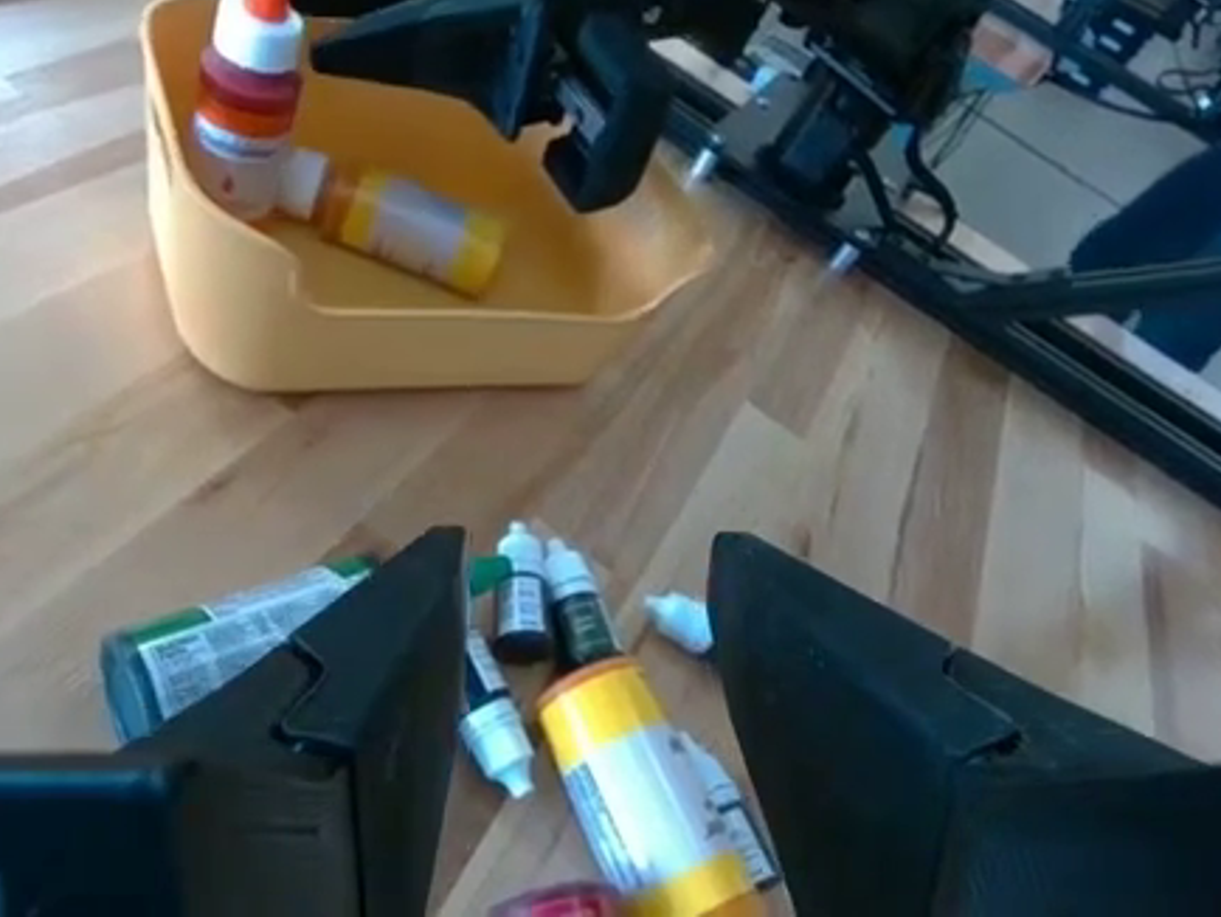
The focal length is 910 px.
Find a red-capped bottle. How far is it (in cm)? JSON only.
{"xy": [248, 99], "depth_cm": 31.8}
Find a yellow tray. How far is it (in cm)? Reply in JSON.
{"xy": [299, 316], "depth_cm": 29.8}
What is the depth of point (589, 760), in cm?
25.2
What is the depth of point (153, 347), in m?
0.326
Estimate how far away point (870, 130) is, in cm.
55.4
